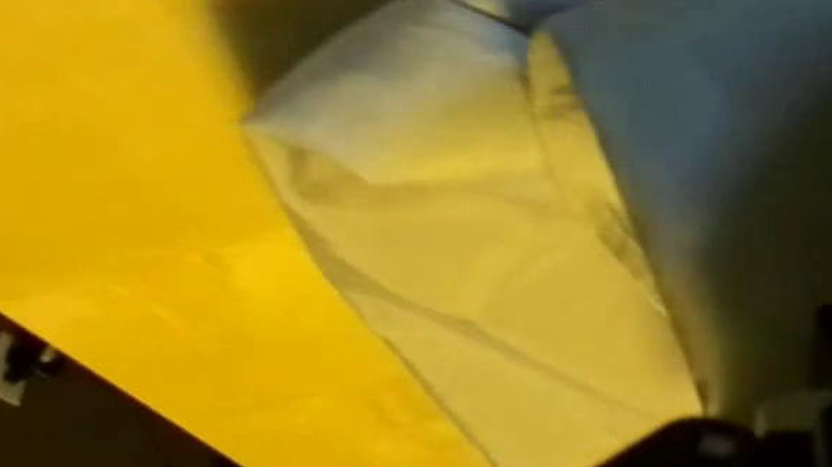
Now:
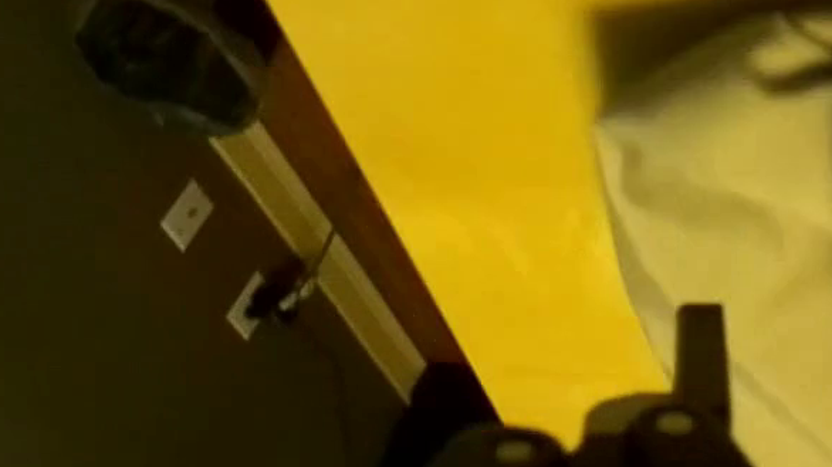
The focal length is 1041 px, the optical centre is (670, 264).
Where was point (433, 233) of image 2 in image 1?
[61, 313]
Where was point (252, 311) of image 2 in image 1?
[11, 375]
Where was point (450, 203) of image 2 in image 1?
[63, 281]
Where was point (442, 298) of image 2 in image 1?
[106, 369]
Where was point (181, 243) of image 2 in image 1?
out of view
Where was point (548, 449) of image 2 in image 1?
on the gripper
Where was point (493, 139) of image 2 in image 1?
[72, 211]
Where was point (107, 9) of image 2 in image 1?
out of view
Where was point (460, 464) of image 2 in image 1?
on the gripper
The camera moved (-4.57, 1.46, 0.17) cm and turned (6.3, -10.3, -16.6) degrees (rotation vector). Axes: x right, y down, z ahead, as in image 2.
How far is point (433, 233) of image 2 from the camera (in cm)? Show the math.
In image 1: (61, 313)
Lens distortion: small
With the camera's turn undone = (61, 313) rotated by (-6.3, 10.3, 16.6) degrees = (282, 281)
Disparity in x = 282 - 433 = -151 px
Pixels from centre = 282 - 670 = -388 px
Depth = (focal length * move right - pixels from centre * move ahead) / disparity = (1041 * (-4.57) - (-388) * 0.17) / (-151) = (-4757.37 - (-65.96)) / (-151) = -4691.41 / (-151) = 31.1 cm
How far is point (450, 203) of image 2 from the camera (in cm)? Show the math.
In image 1: (63, 281)
Lens distortion: small
With the camera's turn undone = (63, 281) rotated by (-6.3, 10.3, 16.6) degrees = (293, 254)
Disparity in x = 293 - 450 = -157 px
Pixels from centre = 293 - 670 = -377 px
Depth = (focal length * move right - pixels from centre * move ahead) / disparity = (1041 * (-4.57) - (-377) * 0.17) / (-157) = (-4757.37 - (-64.09)) / (-157) = -4693.28 / (-157) = 29.9 cm
